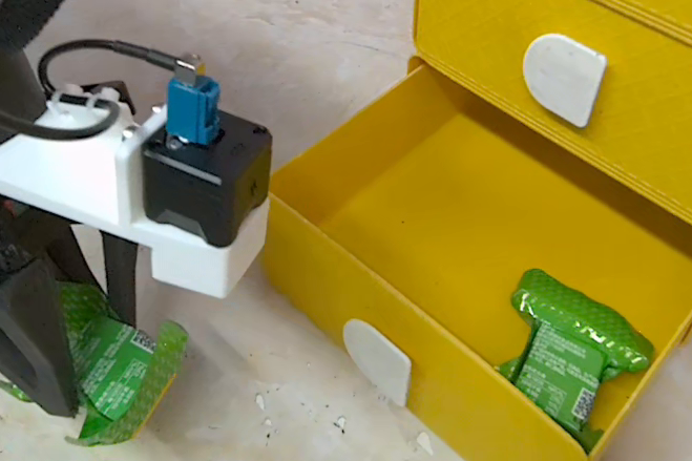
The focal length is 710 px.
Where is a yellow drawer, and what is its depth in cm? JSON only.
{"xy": [433, 198], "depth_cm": 42.5}
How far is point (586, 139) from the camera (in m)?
0.332
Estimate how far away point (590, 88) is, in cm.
30.8
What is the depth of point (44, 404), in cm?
27.8
